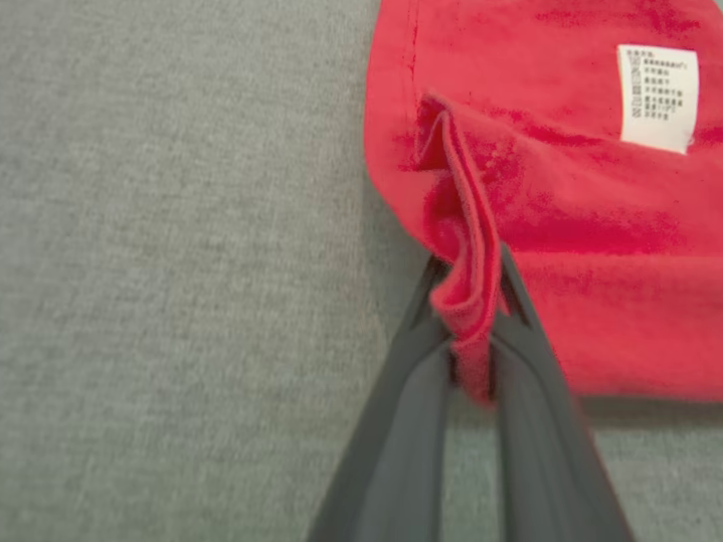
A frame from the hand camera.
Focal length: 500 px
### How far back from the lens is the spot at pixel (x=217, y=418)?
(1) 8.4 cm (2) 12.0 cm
2

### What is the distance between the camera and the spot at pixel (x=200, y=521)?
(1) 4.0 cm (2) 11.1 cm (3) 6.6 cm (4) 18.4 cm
2

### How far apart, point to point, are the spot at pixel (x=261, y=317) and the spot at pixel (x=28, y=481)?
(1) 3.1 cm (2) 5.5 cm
2

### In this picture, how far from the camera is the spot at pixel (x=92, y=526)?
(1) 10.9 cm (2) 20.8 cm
1

